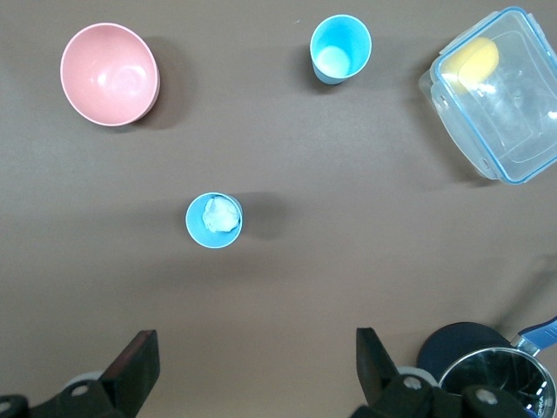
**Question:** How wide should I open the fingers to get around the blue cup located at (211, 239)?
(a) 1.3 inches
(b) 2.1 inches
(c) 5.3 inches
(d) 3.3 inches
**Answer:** (d) 3.3 inches

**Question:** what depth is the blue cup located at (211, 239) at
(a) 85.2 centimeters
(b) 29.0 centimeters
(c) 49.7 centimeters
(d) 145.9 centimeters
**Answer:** (c) 49.7 centimeters

